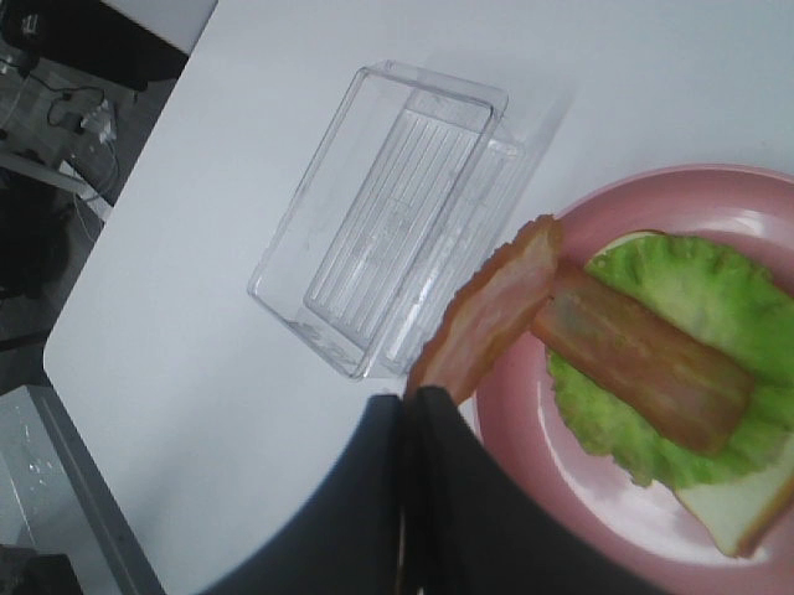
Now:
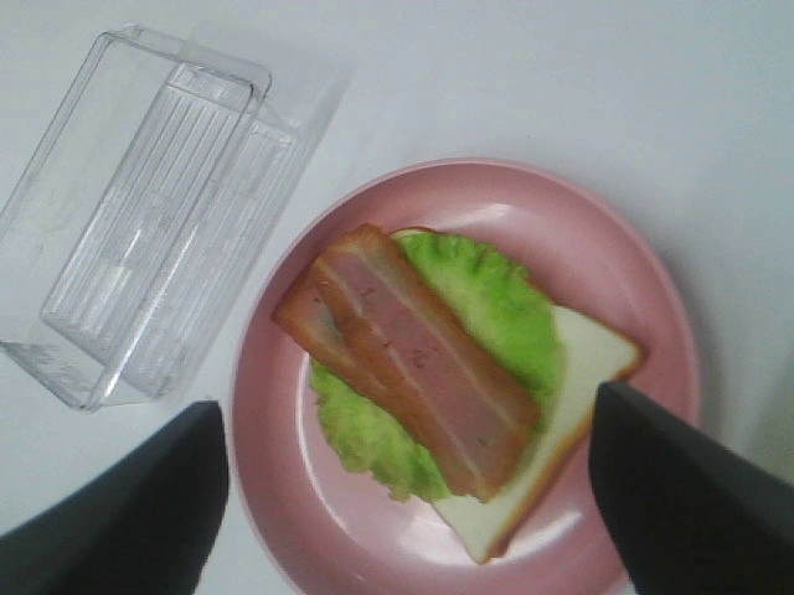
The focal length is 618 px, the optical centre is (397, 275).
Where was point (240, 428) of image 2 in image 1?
[482, 405]
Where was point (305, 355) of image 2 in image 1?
[541, 345]
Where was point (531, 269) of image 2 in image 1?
[774, 271]
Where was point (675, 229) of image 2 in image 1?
out of view
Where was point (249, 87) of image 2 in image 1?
[489, 108]
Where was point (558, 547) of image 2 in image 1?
out of view
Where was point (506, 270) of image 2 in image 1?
[748, 272]
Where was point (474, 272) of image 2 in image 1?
[713, 272]
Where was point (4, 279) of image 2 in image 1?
[280, 273]
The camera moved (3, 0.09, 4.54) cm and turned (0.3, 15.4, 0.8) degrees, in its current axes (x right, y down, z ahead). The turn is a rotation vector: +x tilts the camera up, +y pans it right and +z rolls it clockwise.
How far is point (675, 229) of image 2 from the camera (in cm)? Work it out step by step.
In image 1: out of view, so can't triangulate
Depth by eye ≈ 27.1 cm
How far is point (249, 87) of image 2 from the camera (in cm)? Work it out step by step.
In image 1: (489, 108)
Lens distortion: small
Corrected for the turn = (489, 108) rotated by (-0.3, -15.4, -0.8) degrees = (320, 112)
Parallax in x = 320 − 249 = 71 px
Pixels from centre = 320 − 397 = -77 px
Depth = (focal length × move right − pixels from centre × move ahead) ÷ parallax = (618 × 3 − (-77) × 4.54) ÷ 71 = (1854 − (-349.58)) ÷ 71 = 2203.58 ÷ 71 = 31.0 cm
